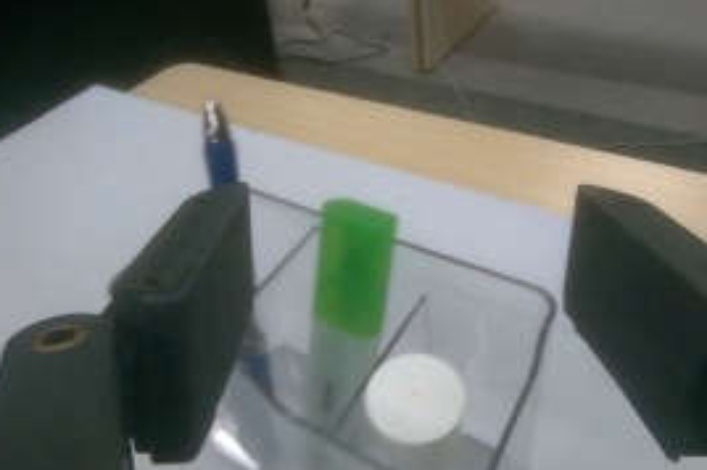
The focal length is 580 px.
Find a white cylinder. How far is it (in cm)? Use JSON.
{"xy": [415, 397], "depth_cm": 15.3}
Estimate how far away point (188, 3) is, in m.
1.206
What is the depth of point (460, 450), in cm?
14.7
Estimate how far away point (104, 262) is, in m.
0.344
